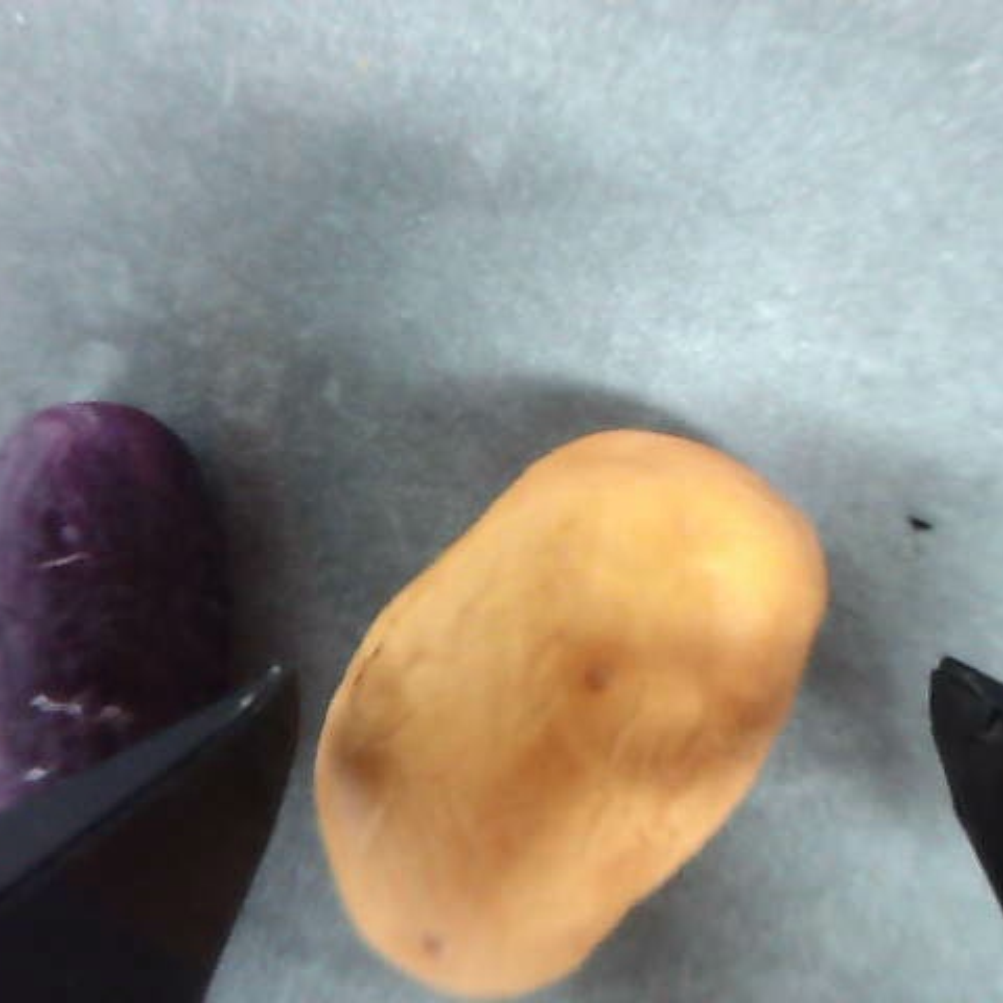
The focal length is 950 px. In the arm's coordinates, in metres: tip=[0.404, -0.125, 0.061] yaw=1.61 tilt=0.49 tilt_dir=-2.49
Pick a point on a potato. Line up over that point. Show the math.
Potato: pixel (571, 701)
Where the gripper would land: (617, 694)
Offset right in the picture ≈ -0.003 m
Offset up in the picture ≈ 0.000 m
Picture right, in the arm's axes = (cos(yaw), sin(yaw)) = (cos(1.61), sin(1.61)) = (-0.039, 0.999)
Picture up, in the arm's axes = (-sin(yaw), cos(yaw)) = (-0.999, -0.039)
Move = offset right × picture right + offset up × picture up = -0.003 × (-0.039, 0.999) + 0.000 × (-0.999, -0.039) = (0.000, -0.003) m
Goal = tip + move = (0.404, -0.125) + (0.000, -0.003) = (0.404, -0.128) m
Length of the move = √(0.000² + (-0.003)²) = 0.003 m
Lined up before moving (within 0.02 m)? 0.003 < 0.02, so yes
